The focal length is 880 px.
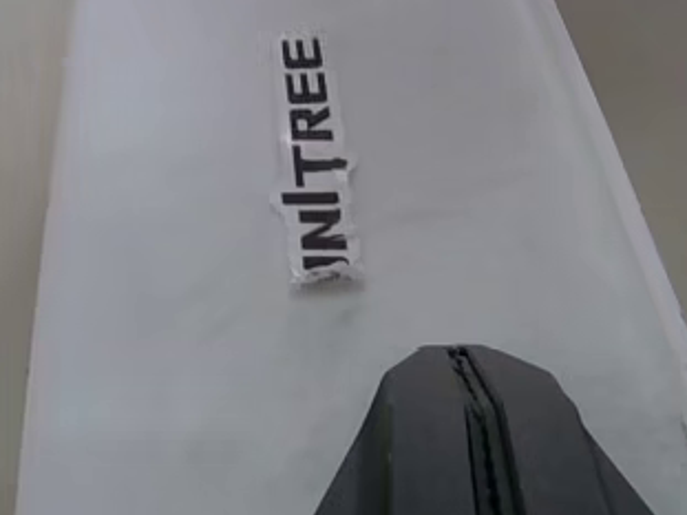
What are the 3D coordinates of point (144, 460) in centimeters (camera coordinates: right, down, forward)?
(-2.4, 2.4, 10.4)

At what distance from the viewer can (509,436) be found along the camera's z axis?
0.228ft

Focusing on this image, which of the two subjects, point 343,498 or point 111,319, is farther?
point 111,319

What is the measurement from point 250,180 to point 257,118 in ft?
0.04

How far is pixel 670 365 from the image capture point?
0.09m

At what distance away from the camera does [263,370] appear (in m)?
0.11

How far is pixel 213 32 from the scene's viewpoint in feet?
0.46

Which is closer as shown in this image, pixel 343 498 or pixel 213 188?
pixel 343 498

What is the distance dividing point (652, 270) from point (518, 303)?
17mm

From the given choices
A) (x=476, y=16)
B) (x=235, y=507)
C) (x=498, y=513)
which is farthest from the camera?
(x=476, y=16)

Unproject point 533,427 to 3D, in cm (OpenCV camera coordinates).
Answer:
(1.6, 1.4, 7.2)

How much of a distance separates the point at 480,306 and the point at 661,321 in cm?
2.1

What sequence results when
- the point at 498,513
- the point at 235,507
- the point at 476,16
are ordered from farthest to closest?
the point at 476,16 > the point at 235,507 > the point at 498,513

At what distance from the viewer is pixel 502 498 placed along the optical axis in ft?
0.21

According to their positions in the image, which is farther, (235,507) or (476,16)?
(476,16)

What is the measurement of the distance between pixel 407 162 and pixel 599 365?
39mm

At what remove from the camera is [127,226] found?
0.12 meters

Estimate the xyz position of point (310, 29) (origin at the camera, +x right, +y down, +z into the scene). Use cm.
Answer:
(-0.5, -3.4, 13.6)

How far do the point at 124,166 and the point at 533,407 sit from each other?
78 mm

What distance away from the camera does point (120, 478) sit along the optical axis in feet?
0.34

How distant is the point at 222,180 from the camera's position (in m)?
0.12

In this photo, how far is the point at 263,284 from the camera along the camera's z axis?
0.368ft
